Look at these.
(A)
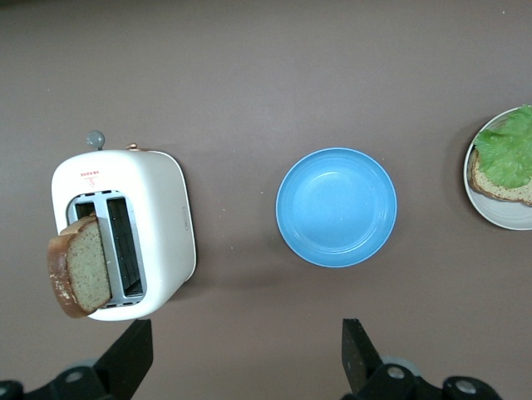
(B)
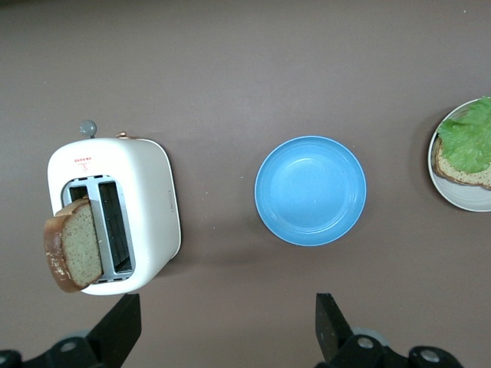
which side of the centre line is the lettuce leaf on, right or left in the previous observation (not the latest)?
right
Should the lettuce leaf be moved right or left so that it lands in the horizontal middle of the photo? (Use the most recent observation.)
left
